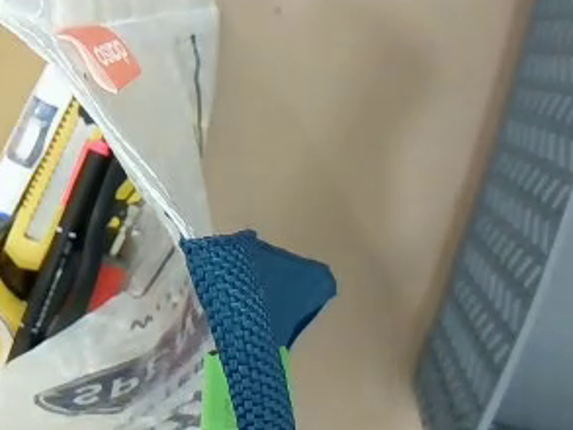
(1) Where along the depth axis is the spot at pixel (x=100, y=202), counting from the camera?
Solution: About 34.0 cm from the camera.
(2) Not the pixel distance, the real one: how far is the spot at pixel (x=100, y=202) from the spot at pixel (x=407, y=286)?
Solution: I get 17.7 cm.
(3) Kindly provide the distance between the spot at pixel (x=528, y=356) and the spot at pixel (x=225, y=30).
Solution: Around 26.2 cm, point to point.
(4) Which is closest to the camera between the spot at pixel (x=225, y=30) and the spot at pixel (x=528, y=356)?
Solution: That would be the spot at pixel (x=225, y=30).
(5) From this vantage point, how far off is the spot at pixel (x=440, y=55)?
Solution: I'd estimate 36.9 cm.
